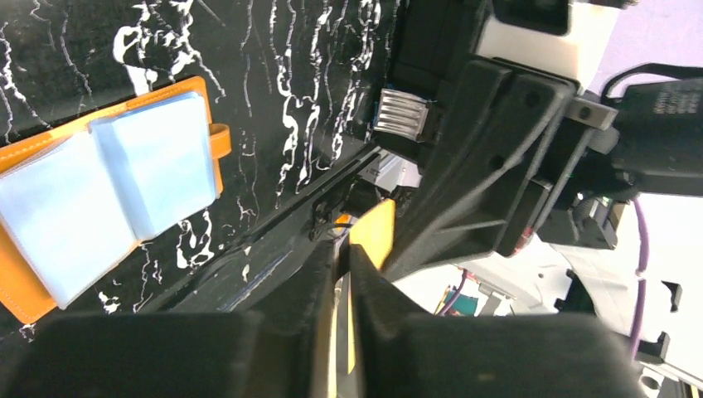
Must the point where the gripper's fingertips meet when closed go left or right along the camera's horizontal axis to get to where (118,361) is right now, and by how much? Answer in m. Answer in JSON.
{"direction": "left", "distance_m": 0.017}

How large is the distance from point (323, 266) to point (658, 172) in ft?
0.727

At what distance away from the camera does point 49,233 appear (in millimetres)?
185

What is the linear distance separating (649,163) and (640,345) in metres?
0.277

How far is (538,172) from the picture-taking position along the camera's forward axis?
0.637 ft

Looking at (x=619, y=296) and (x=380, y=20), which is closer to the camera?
(x=619, y=296)

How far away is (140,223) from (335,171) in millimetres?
305

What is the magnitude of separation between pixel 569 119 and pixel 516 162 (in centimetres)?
3.1

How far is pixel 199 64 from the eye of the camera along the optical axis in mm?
247

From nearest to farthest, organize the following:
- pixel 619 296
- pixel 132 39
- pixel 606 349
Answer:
pixel 606 349
pixel 132 39
pixel 619 296

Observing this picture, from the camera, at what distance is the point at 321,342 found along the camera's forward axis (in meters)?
0.067

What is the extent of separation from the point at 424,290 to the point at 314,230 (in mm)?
248

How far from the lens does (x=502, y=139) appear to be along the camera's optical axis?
17.2 cm

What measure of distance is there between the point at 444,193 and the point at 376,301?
4.33 inches

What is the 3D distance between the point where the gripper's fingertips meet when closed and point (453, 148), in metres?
0.082

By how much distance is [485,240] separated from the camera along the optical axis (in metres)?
0.211

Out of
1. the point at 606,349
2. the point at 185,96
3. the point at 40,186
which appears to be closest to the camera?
the point at 606,349

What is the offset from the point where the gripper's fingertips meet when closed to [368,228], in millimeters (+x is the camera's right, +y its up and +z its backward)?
(12, 7, -5)

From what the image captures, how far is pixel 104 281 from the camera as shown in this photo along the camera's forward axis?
0.839 feet

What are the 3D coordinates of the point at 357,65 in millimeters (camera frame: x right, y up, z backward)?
(16, 170, -442)

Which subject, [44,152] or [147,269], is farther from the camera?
[147,269]

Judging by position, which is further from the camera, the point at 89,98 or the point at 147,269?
the point at 147,269

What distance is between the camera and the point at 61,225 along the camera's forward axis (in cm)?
19.2

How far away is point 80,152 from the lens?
19.5 centimetres

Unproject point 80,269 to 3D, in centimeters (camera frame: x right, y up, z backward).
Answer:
(-15.7, -4.0, -21.1)

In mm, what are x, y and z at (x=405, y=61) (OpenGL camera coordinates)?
(88, 205, -520)

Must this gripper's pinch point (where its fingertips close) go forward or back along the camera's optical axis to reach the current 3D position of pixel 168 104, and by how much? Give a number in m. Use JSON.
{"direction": "forward", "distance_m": 0.074}
